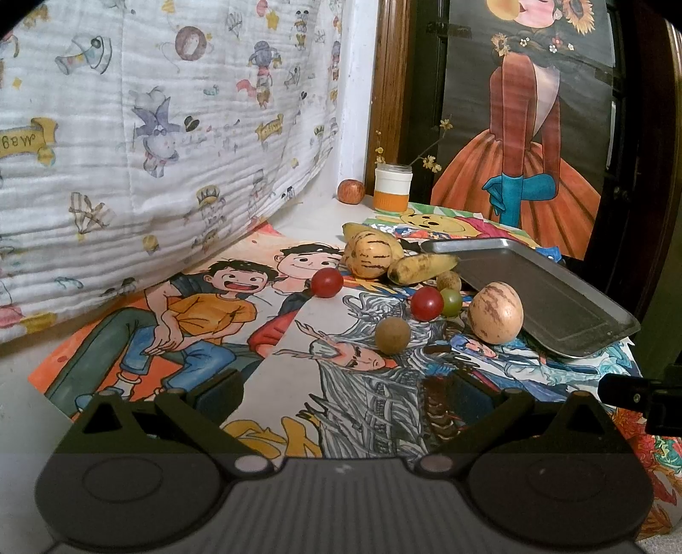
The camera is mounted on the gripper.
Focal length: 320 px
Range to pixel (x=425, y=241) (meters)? 0.466 meters
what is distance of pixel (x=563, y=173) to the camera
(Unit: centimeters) 77.8 centimeters
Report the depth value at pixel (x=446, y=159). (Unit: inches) 34.5 inches
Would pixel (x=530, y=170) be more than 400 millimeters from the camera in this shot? yes
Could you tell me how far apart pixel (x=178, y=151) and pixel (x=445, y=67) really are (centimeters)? 89.4 centimeters
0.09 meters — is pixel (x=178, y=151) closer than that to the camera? no
